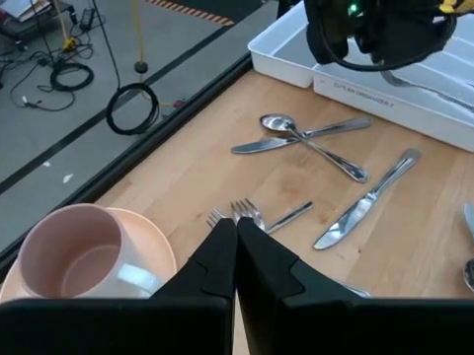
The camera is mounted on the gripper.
Question: Identify whether the slim silver utensil handle at 409,158 is left or right of the gripper in the image.
Answer: right

Question: Distance between end-effector fingertips and the spoon at 277,122? Use cm.
Answer: 39.9 centimeters

Question: If the hand keeps moving straight where it points, how far until the fingertips are level with the knife at 346,223? Use cm.
Answer: 23.6 centimeters

Question: How far to the left or right of where the gripper is pointing is the knife at 346,223? Use cm.
Answer: right: 15.1 centimeters

